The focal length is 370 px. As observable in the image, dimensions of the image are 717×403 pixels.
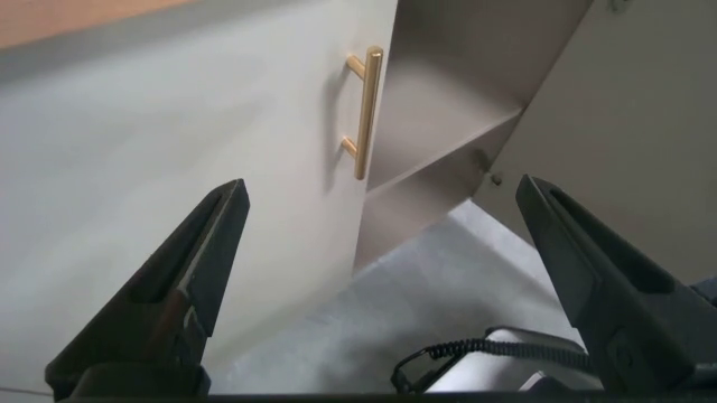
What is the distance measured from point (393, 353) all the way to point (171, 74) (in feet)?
2.520

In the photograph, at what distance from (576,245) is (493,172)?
74.3cm

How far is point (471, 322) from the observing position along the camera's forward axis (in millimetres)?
864

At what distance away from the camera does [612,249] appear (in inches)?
3.72

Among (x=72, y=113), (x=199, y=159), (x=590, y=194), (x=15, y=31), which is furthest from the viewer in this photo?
(x=590, y=194)

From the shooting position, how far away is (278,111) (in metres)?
0.243

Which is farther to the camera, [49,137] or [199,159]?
[199,159]

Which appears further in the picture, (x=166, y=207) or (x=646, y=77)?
(x=646, y=77)

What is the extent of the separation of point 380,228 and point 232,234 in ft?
2.326

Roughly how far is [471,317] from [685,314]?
85.8 cm

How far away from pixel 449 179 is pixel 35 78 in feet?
2.766

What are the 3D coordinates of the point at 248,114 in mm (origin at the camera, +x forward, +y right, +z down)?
(227, -68, -57)

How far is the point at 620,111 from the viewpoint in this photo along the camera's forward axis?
550 millimetres

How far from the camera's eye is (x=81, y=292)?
0.258 m

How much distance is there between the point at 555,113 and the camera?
62.2 cm

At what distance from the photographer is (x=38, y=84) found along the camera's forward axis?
0.141m

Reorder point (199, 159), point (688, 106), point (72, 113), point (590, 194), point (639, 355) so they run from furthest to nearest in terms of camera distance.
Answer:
point (590, 194) → point (688, 106) → point (199, 159) → point (72, 113) → point (639, 355)

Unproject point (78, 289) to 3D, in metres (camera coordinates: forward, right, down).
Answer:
(0.254, -0.197, 0.058)

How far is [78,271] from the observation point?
239 millimetres

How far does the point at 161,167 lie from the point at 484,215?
3.081 feet

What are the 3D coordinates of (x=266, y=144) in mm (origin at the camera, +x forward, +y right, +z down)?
(262, -66, -44)

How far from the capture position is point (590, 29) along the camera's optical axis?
0.510 metres

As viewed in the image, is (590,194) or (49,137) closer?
(49,137)
